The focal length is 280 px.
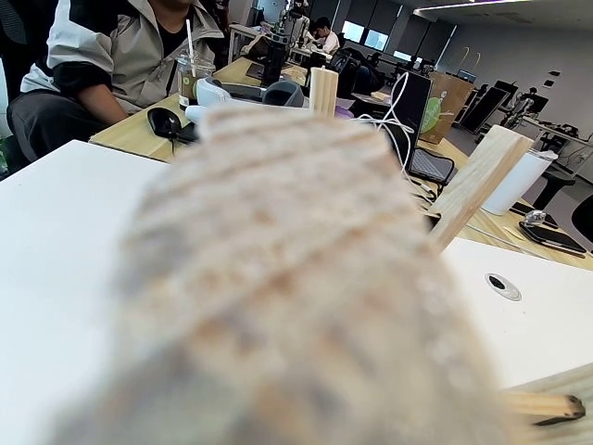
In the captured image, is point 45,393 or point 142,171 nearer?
point 45,393

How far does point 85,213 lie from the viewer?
358 millimetres

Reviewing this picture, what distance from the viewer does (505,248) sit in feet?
2.061

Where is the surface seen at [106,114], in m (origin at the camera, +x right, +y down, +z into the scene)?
(-0.535, -0.325, 0.799)

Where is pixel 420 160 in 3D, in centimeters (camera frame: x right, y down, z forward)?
(42.9, -23.4, 96.1)

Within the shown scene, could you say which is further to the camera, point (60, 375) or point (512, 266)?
point (512, 266)

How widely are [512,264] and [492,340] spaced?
0.263 m

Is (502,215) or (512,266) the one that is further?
(502,215)

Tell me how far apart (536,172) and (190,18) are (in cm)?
110.8

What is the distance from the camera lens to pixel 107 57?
31.34 inches

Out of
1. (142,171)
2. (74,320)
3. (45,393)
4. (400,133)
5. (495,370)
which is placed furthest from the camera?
(400,133)

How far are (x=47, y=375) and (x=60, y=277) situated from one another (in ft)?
0.333

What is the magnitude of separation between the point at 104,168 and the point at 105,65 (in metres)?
0.563

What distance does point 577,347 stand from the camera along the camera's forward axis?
410mm

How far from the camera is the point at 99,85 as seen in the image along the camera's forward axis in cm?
80.4

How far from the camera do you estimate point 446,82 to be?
1.163 m

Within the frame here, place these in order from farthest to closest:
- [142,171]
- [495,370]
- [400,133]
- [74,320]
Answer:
[400,133]
[142,171]
[495,370]
[74,320]

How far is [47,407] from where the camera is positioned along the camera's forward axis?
0.651ft

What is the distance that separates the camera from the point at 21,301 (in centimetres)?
25.0

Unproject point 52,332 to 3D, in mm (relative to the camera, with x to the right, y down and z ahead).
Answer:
(-206, 88, 239)

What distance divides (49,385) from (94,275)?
0.110 m

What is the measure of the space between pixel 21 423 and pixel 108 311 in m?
0.087

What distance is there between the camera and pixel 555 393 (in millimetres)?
133
